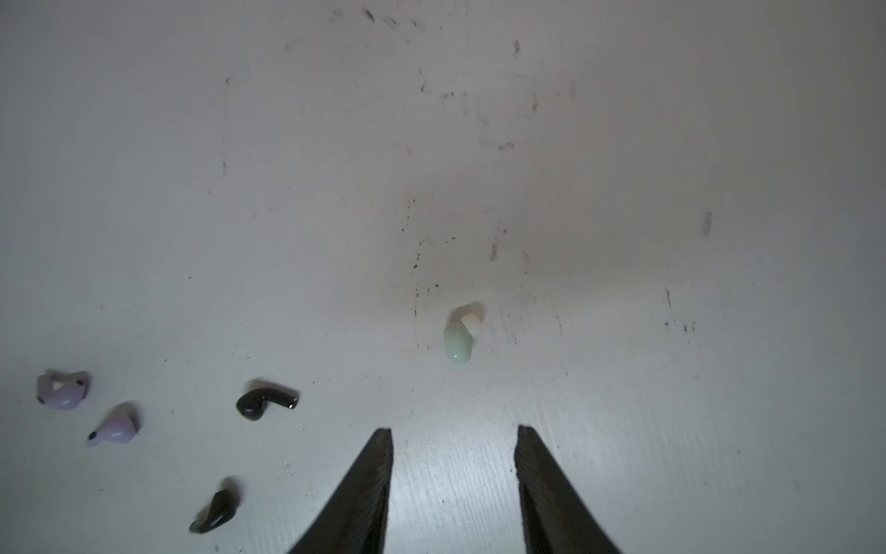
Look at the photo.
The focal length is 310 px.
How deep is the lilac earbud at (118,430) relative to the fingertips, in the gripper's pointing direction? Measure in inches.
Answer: Approx. 2.5 in.
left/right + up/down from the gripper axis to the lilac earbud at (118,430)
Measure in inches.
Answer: Left 7.7 in, then down 2.9 in.
